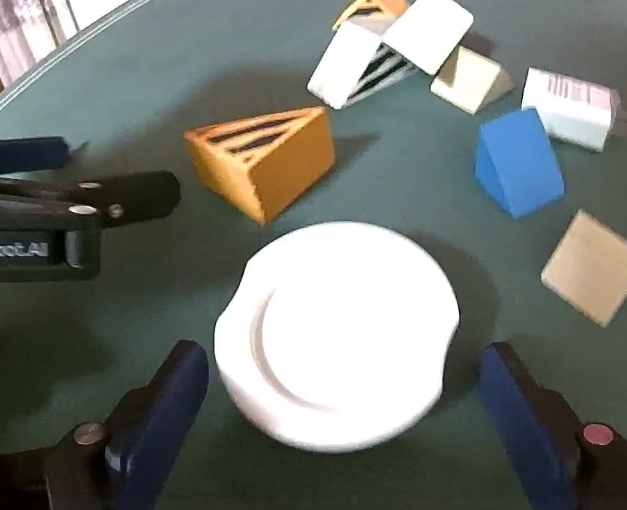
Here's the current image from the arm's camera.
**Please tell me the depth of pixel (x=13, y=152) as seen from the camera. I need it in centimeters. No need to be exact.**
19 cm

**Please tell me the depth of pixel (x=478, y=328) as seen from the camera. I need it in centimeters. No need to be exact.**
13 cm

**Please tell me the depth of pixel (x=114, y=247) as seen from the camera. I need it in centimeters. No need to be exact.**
17 cm

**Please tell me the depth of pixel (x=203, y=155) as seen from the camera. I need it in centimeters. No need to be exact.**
16 cm

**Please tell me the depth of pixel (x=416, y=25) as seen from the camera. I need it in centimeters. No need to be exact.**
18 cm

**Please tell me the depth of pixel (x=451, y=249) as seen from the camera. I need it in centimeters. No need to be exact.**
15 cm

